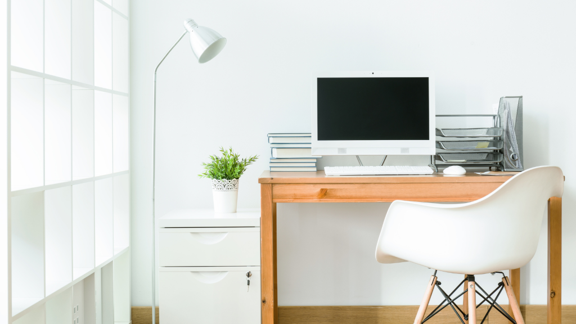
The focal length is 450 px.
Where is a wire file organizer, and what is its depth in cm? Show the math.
Location: (470, 144)
Edges: (436, 149), (502, 140)
Size in pixels = √((502 - 436)² + (149 - 140)²) = 67 px
True size ≈ 29.9 cm
Depth = focal length × true size / size in pixels = 450 × 29.9 / 67 = 200.8 cm
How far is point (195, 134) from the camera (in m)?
2.222
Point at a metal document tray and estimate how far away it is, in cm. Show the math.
Location: (469, 144)
Edges: (436, 145), (503, 144)
Size in pixels = √((503 - 436)² + (145 - 144)²) = 67 px
True size ≈ 30.3 cm
Depth = focal length × true size / size in pixels = 450 × 30.3 / 67 = 203.5 cm
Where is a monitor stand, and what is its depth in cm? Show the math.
Location: (363, 165)
Edges: (358, 161), (385, 160)
Size in pixels = √((385 - 358)² + (161 - 160)²) = 27 px
True size ≈ 13.0 cm
Depth = focal length × true size / size in pixels = 450 × 13.0 / 27 = 216.7 cm
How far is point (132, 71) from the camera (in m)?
2.210
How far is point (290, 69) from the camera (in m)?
2.217
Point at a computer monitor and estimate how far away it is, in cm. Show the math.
Location: (373, 113)
Edges: (313, 113), (435, 113)
Size in pixels = 435 - 313 = 122 px
True size ≈ 54.4 cm
Depth = focal length × true size / size in pixels = 450 × 54.4 / 122 = 200.7 cm
